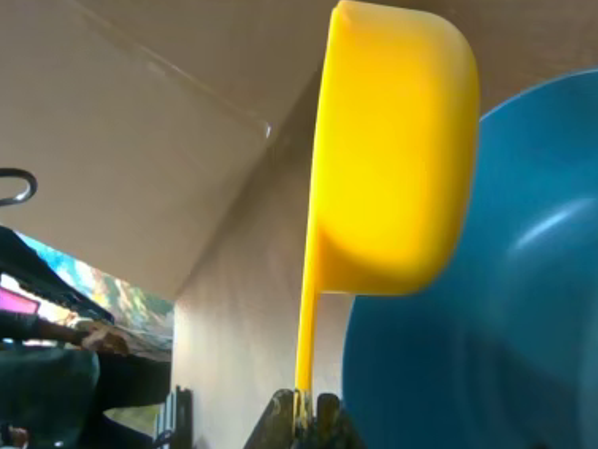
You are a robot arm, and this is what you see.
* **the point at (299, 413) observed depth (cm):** 8.3
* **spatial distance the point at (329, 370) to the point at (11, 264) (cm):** 25.3
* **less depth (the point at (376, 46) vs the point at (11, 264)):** point at (376, 46)
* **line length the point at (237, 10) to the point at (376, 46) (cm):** 84.2
